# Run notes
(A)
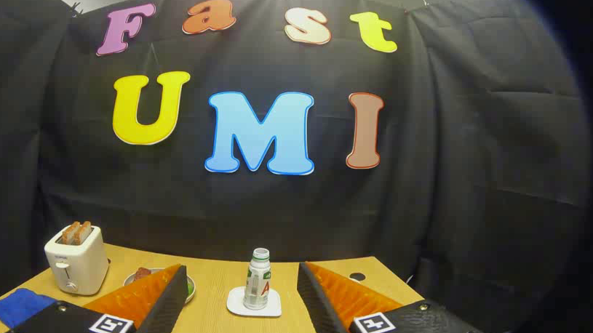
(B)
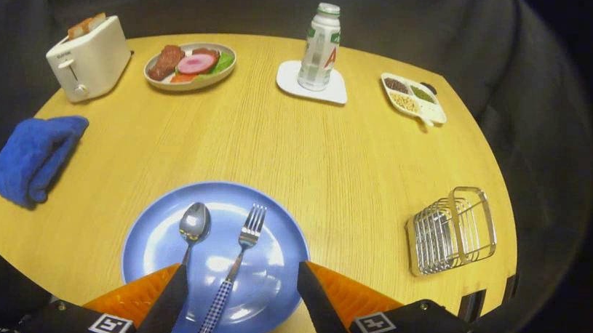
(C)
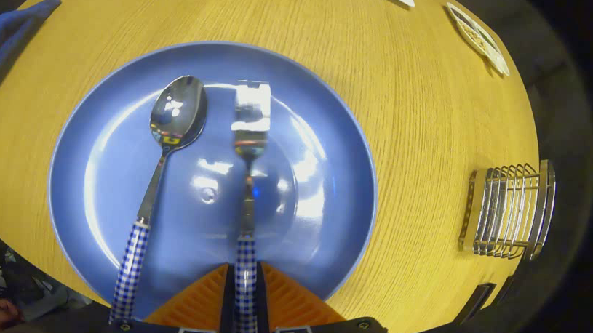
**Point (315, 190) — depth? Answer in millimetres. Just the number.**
158

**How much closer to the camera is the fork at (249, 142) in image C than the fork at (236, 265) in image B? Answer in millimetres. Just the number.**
80

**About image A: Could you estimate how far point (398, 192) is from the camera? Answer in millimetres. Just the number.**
829

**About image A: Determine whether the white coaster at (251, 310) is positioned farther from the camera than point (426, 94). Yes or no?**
no

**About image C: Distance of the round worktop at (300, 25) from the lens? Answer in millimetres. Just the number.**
191

